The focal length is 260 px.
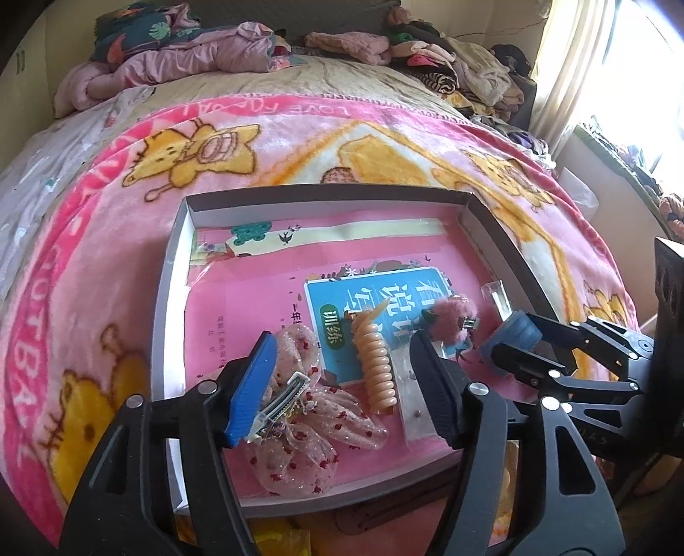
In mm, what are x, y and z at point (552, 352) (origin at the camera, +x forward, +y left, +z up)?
(176, -194, -73)

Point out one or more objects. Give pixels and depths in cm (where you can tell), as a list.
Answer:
- fluffy pink hair clip (449, 323): 17.0 cm
- sheer pink bow clip (316, 424): 12.0 cm
- pink cartoon blanket (299, 141): 34.8 cm
- blue booklet (385, 295)
- shallow grey-walled tray (169, 308): 14.4 cm
- peach spiral hair tie (378, 370)

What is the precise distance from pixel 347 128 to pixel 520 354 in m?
0.426

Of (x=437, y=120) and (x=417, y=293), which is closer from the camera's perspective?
(x=417, y=293)

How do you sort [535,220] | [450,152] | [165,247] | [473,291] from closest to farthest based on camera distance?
[165,247], [473,291], [535,220], [450,152]

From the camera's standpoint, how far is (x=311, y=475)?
0.347 ft

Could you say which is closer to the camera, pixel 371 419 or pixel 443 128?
pixel 371 419

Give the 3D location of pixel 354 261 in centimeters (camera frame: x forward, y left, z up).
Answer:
(22.5, -1.1, 1.0)

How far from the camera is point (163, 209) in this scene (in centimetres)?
22.7

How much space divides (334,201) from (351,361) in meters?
0.145

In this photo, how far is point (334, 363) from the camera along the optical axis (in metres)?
0.165

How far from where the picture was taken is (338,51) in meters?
1.087

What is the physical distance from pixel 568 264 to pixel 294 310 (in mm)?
404

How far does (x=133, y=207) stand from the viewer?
0.224 meters

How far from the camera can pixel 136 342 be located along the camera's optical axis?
14.2 centimetres

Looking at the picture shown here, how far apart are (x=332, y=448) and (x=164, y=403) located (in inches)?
3.38

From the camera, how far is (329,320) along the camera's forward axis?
0.183 meters

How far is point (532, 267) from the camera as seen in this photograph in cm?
26.9
